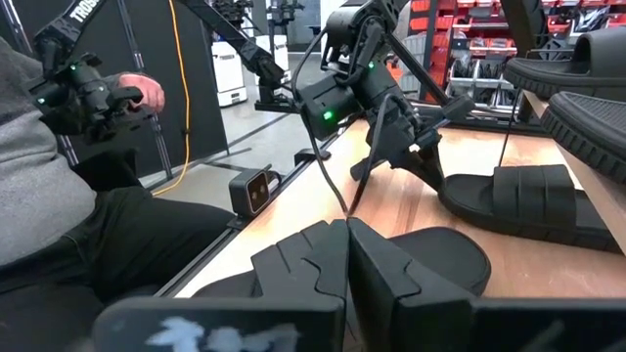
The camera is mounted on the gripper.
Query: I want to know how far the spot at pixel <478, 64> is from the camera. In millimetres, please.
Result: 1814 mm.
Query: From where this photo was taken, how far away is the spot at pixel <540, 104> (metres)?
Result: 0.292 m.
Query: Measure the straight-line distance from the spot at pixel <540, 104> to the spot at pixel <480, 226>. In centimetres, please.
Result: 13.8 cm.
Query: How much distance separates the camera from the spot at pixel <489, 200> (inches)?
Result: 14.1 in.
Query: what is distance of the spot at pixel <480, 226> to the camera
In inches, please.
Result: 13.8 in.
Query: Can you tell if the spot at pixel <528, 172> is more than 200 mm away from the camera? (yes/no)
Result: Yes.
